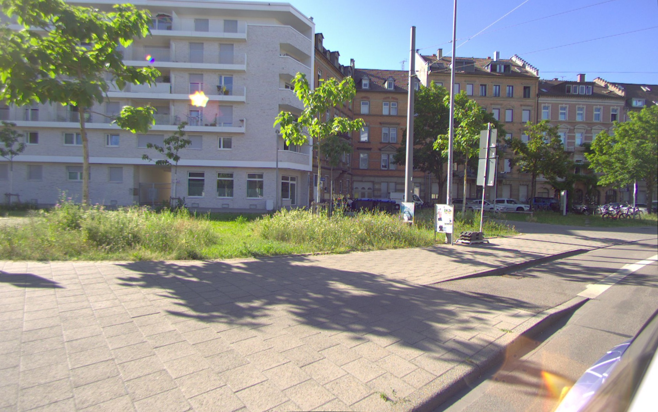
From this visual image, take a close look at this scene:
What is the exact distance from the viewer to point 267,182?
1267 inches

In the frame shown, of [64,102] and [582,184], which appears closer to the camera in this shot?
[64,102]

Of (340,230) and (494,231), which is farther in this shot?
(494,231)

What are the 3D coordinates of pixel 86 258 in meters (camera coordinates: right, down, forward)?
(-4.55, 1.02, 6.50)

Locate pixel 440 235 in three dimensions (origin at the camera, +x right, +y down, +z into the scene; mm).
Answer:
(4022, 1108, 11774)

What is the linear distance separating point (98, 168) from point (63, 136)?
4064 mm

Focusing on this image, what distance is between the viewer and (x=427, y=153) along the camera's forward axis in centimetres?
2888

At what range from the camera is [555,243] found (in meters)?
11.9

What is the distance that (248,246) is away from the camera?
7747 mm

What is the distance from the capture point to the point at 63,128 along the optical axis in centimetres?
3110

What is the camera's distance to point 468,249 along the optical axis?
989cm

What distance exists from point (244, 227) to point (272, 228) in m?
3.40

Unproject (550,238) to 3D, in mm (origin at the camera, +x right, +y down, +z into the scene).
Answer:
(9087, 1420, 13679)

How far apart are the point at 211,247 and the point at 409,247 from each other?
5271 millimetres

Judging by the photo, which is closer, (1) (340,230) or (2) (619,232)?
(1) (340,230)

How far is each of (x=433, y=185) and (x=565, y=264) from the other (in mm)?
40255

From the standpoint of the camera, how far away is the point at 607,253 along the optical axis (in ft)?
35.3

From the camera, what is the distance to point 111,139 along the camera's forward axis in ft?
104

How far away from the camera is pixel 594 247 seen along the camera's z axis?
11883mm

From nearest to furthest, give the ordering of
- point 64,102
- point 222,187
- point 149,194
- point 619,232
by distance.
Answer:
point 64,102, point 619,232, point 149,194, point 222,187

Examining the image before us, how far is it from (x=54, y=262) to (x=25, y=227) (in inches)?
66.4

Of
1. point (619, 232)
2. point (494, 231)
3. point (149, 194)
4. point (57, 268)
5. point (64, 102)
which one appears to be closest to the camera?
point (57, 268)

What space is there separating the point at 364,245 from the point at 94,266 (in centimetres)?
608
